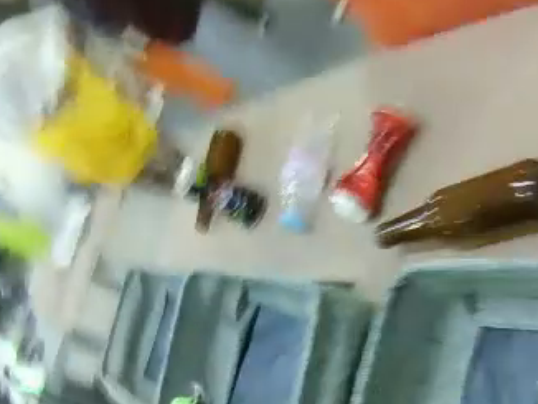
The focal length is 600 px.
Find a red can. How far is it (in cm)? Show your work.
Pixel: (375, 162)
Edge pixels: (349, 215), (398, 113)
Size in pixels = √((398 − 349)² + (215 − 113)²) = 113 px
Actual size ≈ 12.8 cm
Depth = focal length × actual size / size in pixels = 600 × 12.8 / 113 = 68.0 cm
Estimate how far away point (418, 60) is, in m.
0.74
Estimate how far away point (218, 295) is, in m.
0.77
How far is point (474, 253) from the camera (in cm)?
55.0
